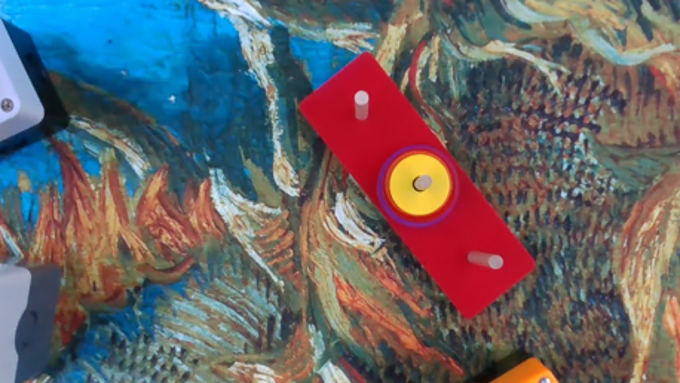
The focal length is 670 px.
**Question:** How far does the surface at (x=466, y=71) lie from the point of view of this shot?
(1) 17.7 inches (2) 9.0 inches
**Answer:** (1) 17.7 inches

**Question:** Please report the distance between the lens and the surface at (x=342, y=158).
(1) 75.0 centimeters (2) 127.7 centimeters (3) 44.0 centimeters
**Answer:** (3) 44.0 centimeters

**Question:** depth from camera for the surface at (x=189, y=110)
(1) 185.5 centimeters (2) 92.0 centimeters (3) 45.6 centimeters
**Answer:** (3) 45.6 centimeters

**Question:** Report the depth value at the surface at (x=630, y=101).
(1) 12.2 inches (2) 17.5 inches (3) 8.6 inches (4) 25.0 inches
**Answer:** (2) 17.5 inches

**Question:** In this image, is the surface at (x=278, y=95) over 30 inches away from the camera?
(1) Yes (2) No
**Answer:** (2) No

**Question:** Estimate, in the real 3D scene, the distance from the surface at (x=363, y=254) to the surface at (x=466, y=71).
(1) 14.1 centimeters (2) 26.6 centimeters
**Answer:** (1) 14.1 centimeters

